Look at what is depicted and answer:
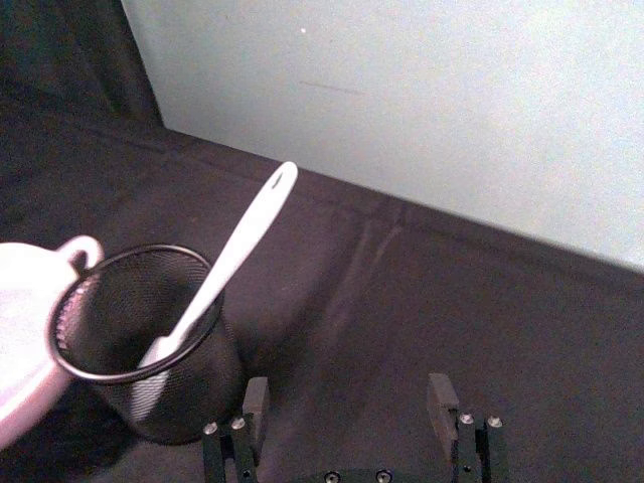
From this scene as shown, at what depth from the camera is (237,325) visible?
323 mm

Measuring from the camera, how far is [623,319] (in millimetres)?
313

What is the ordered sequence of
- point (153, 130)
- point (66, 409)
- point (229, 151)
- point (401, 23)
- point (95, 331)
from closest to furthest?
point (95, 331) → point (66, 409) → point (229, 151) → point (153, 130) → point (401, 23)

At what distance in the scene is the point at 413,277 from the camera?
350 mm

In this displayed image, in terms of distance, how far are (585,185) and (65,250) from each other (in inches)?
27.79

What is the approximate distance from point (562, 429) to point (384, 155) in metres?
0.584

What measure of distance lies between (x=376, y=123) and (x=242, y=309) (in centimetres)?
50.6

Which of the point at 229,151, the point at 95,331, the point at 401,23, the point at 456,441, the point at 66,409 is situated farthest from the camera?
the point at 401,23

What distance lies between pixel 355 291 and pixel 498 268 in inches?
5.15

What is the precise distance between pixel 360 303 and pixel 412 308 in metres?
0.042

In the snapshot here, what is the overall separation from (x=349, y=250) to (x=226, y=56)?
23.26 inches

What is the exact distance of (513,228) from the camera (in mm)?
743

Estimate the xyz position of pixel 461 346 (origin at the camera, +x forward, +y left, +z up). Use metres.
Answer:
(0.303, -0.107, -0.080)

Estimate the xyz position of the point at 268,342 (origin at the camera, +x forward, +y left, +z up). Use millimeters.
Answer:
(311, 42, -79)

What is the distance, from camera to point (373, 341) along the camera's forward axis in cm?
30.9

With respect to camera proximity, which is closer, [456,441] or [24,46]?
[456,441]

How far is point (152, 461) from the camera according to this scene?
0.822 ft

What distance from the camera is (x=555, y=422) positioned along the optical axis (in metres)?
0.262

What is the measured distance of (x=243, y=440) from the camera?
0.434 ft

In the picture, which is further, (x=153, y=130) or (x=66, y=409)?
(x=153, y=130)

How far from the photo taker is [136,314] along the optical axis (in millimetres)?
259

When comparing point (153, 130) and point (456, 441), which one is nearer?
point (456, 441)

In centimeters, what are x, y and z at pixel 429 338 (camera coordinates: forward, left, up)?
(30.9, -8.4, -7.5)
